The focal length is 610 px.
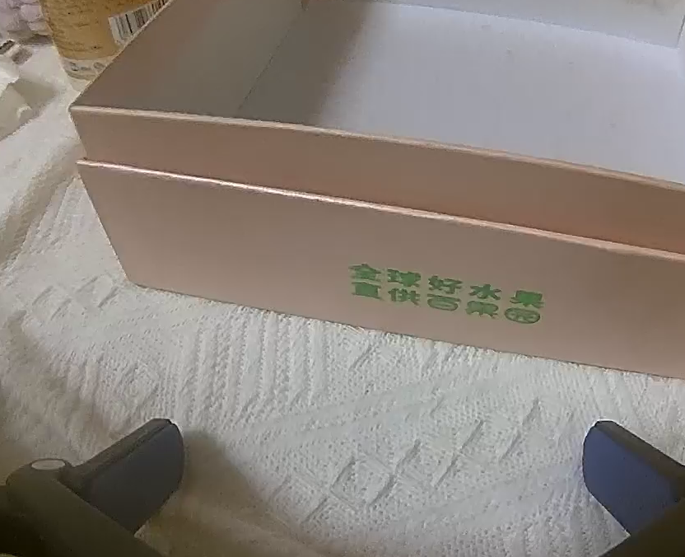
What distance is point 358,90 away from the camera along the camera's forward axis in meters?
0.24

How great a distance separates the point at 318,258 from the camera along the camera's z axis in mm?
151

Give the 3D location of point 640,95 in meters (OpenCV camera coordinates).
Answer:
(0.129, -0.081, 0.238)

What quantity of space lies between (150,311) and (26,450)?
5.7 centimetres

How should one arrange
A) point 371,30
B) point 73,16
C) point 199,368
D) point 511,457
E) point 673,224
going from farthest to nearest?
point 371,30 > point 73,16 > point 199,368 > point 511,457 > point 673,224

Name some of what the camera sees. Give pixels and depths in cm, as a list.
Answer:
- square pink cardboard box (457, 239): 13.2 cm
- white knitted blanket (291, 435): 15.4 cm

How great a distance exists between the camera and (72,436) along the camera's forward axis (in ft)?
0.50

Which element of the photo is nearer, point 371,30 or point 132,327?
point 132,327

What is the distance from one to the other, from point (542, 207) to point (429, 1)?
0.676 ft

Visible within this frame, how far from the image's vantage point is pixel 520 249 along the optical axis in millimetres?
130

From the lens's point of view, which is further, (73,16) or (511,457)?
(73,16)

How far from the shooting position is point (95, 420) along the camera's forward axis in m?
0.16

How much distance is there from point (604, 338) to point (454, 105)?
0.12 meters

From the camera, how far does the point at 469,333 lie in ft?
0.53

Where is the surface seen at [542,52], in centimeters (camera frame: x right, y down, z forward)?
(9.1, -10.5, 26.0)

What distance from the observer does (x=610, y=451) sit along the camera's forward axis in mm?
112

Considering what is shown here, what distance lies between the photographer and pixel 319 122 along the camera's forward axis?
230 millimetres

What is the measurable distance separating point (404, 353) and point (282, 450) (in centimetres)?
4.3
